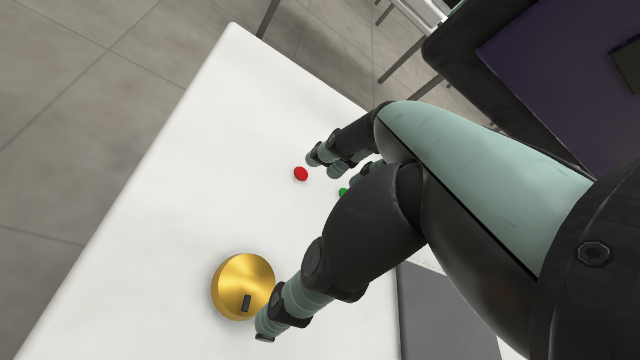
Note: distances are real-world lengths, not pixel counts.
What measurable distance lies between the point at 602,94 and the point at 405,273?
43.9 centimetres

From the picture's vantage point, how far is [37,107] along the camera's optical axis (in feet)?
2.966

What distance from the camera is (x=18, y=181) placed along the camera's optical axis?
79.6 centimetres

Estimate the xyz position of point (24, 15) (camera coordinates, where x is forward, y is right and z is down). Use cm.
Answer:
(100.6, -114.2, -63.6)

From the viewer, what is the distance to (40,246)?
30.06 inches

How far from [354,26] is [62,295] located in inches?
126.37

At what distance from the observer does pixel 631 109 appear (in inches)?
17.35

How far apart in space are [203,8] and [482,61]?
5.770 feet

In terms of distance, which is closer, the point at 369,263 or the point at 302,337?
the point at 369,263

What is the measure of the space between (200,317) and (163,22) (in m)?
1.621

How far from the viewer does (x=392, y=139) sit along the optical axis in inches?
3.72

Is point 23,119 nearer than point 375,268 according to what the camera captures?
No

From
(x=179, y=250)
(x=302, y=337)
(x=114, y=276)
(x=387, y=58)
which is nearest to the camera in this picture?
(x=114, y=276)

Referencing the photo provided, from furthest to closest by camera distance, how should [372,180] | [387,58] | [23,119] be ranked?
[387,58] > [23,119] > [372,180]

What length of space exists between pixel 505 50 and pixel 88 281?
0.590 m

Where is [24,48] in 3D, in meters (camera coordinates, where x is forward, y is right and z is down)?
(0.958, -1.087, -0.484)

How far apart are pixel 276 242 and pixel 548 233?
362mm

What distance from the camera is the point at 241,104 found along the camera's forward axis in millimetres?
458

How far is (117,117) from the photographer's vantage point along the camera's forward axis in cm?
104.0

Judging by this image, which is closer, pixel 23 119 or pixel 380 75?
pixel 23 119

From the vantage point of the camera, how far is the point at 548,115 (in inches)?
18.38

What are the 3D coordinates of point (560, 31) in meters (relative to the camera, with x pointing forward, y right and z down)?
(0.356, 0.329, -0.203)

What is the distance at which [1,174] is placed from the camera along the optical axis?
0.782 m
